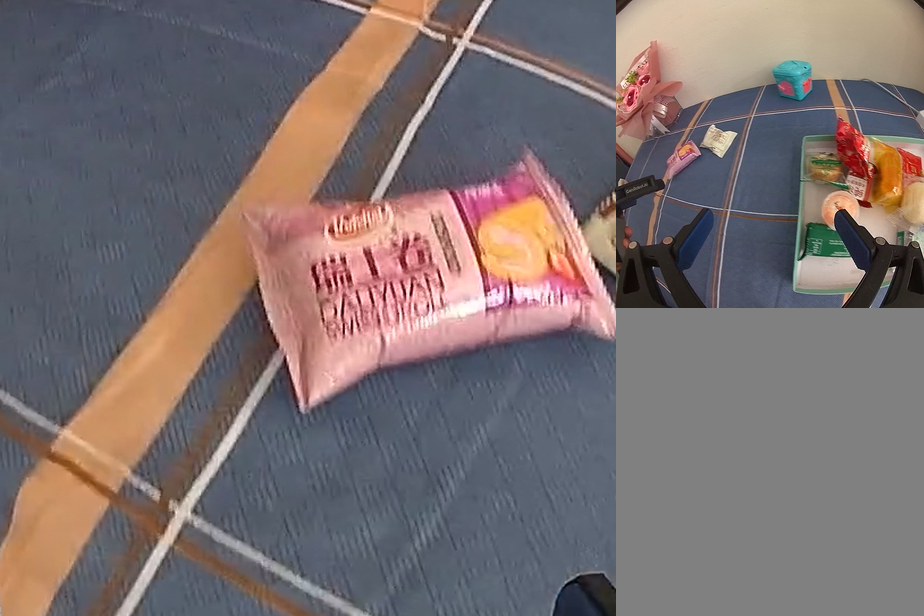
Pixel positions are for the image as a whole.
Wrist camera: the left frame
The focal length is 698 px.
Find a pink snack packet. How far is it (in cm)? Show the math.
Location: (433, 288)
Opposite edges: (413, 194), (451, 354)
Span in pixels = √((451 - 413)² + (354 - 194)²) = 164 px
Real span ≈ 4.7 cm
Depth = focal length · real span / span in pixels = 698 · 4.7 / 164 = 20.0 cm
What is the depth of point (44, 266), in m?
0.24
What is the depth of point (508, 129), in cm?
24.7
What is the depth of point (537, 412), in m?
0.20
